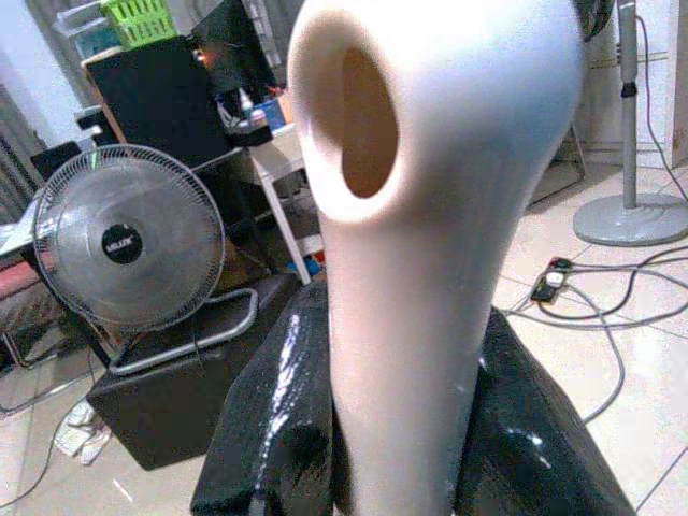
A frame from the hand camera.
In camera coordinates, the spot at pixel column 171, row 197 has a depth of 106.7 centimeters.
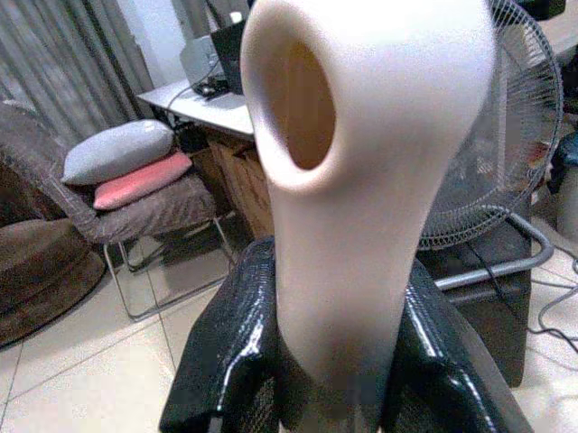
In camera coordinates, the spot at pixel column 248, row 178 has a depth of 112.4 centimeters.
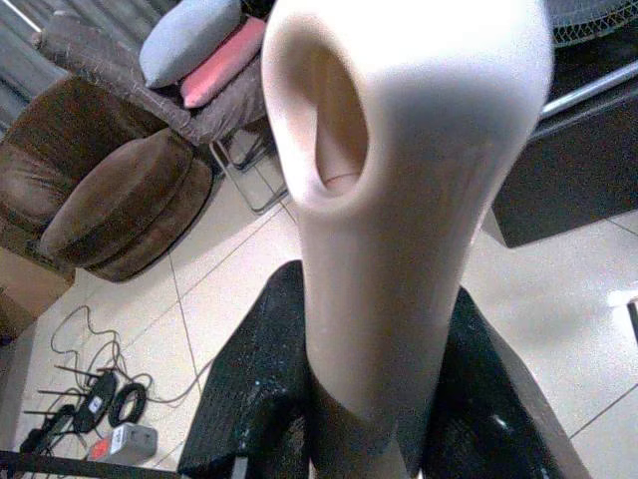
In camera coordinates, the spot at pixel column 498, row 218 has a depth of 88.4 centimeters.
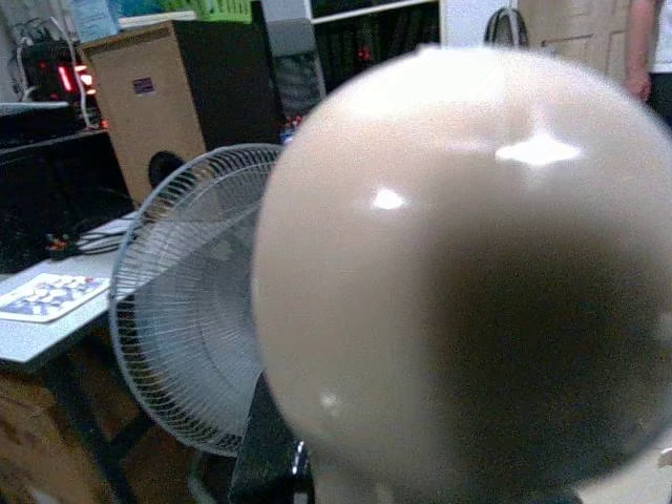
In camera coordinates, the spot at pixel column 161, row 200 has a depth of 58.4 centimeters.
